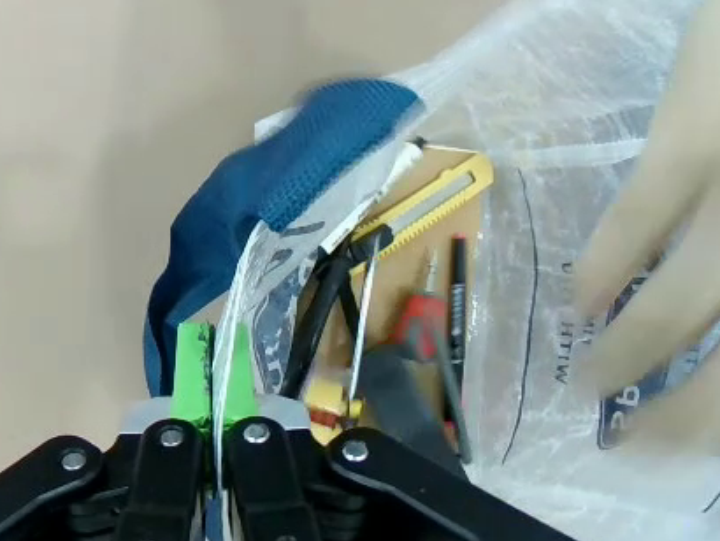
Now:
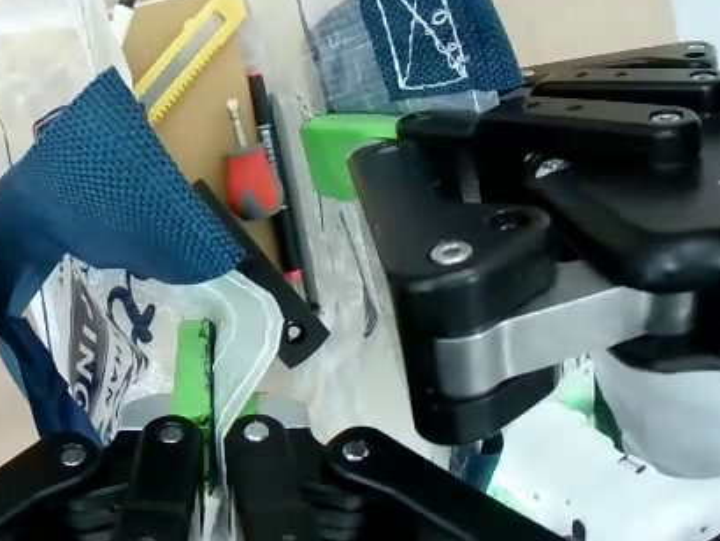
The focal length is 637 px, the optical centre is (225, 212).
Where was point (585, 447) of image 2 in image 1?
out of view
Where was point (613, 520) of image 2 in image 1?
out of view
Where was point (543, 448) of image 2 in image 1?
out of view
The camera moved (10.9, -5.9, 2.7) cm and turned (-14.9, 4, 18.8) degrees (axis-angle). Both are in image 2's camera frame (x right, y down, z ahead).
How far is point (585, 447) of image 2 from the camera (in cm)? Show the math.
Match in image 1: out of view, so can't triangulate
Depth by eye ≈ 62.5 cm
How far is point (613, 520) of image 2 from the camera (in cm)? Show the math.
Match in image 1: out of view, so can't triangulate
Depth by eye ≈ 51.7 cm
